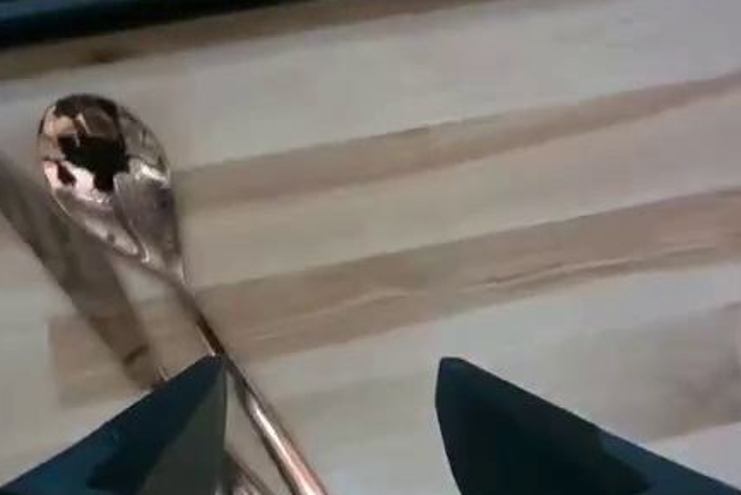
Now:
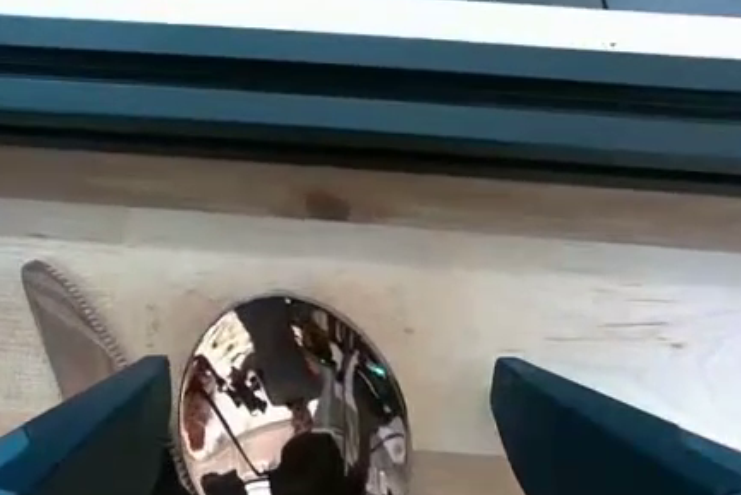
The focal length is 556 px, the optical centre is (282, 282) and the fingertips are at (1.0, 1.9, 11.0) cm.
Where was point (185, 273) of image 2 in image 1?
[33, 112]
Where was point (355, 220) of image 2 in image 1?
[122, 59]
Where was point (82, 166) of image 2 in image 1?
out of view
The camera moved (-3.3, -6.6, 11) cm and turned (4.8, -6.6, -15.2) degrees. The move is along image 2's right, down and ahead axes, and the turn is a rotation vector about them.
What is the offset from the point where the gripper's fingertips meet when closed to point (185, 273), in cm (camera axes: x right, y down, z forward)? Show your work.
Match in image 1: (33, 112)
Lens distortion: small
With the camera's turn undone = (33, 112) rotated by (-4.8, 6.6, 15.2) degrees = (154, 120)
Shift in y = 120 - 273 = -153 px
Pixels from centre = 120 - 282 = -162 px
Depth = (focal length · move down - pixels from centre · move ahead) / shift = (556 · (-6.6) - (-162) · 11) / (-153) = (-3669.6 - (-1782)) / (-153) = -1887.6 / (-153) = 12.3 cm
Right of the camera = (x - centre x) · depth / focal length = (185 - 282) · 12.3 / 556 = -2.1 cm
Down from the camera = (y - centre y) · depth / focal length = (273 - 282) · 12.3 / 556 = -0.2 cm
From the fingertips = (right, down, depth) - fingertips = (-2.1, -0.2, 12.3) - (1.0, 1.9, 11.0) = (-3.1, -2.1, 1.3) cm
Would closing now pinch that exact spot? no
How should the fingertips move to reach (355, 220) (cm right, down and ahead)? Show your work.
Match in image 1: (122, 59)
Lens distortion: small
With the camera's turn undone = (122, 59) rotated by (-4.8, 6.6, 15.2) degrees = (247, 91)
Shift in y = 91 - 220 = -129 px
Pixels from centre = 91 - 282 = -191 px
Depth = (focal length · move down - pixels from centre · move ahead) / shift = (556 · (-6.6) - (-191) · 11) / (-129) = (-3669.6 - (-2101)) / (-129) = -1568.6 / (-129) = 12.2 cm
Right of the camera = (x - centre x) · depth / focal length = (355 - 282) · 12.2 / 556 = 1.6 cm
Down from the camera = (y - centre y) · depth / focal length = (220 - 282) · 12.2 / 556 = -1.4 cm
From the fingertips = (right, down, depth) - fingertips = (1.6, -1.4, 12.2) - (1.0, 1.9, 11.0) = (0.6, -3.3, 1.2) cm
Would closing now pinch that exact spot? no
